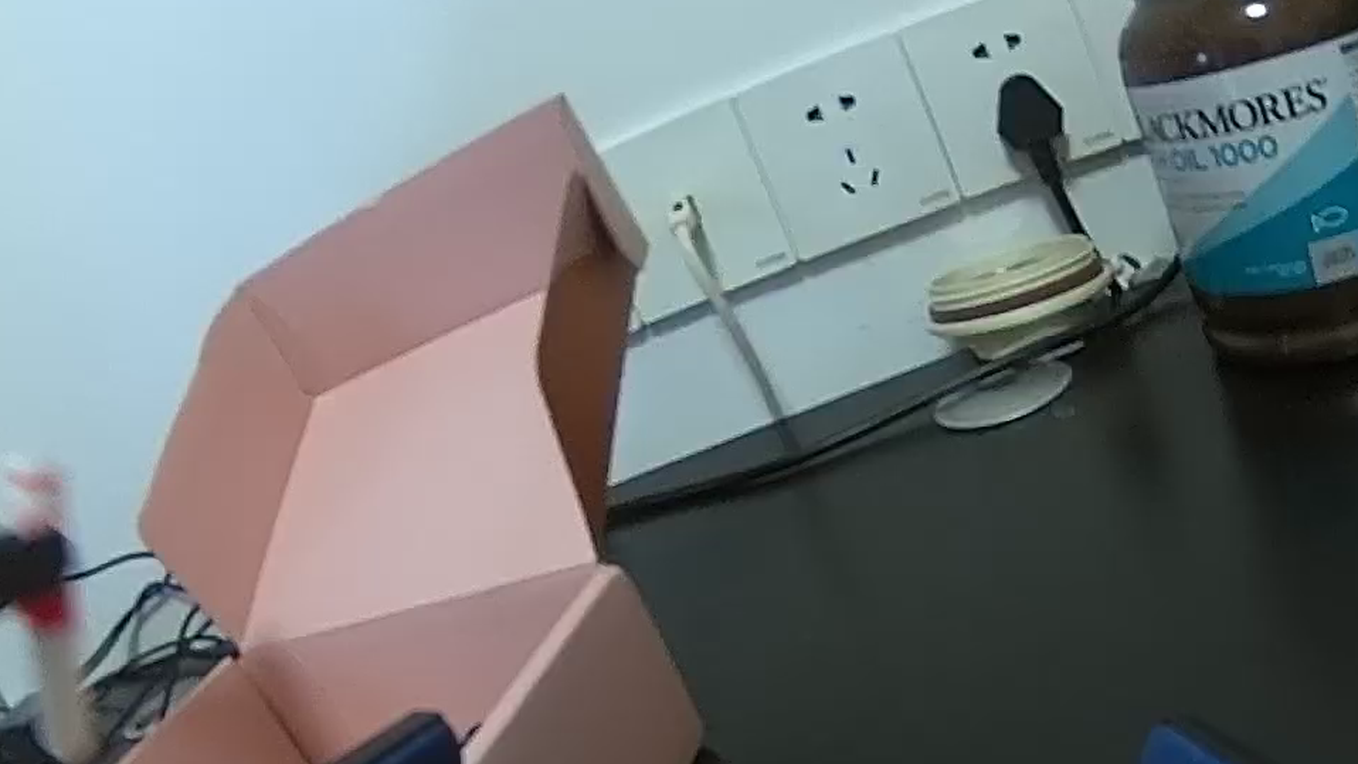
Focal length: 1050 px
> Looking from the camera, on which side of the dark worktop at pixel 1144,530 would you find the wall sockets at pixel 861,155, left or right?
left
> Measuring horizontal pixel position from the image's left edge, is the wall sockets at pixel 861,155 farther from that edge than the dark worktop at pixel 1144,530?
no
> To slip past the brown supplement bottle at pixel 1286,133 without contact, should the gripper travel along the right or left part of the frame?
left
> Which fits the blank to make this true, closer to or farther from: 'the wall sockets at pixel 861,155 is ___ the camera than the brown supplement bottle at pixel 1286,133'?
farther from
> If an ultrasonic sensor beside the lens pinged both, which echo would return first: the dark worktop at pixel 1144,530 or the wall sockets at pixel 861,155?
the dark worktop
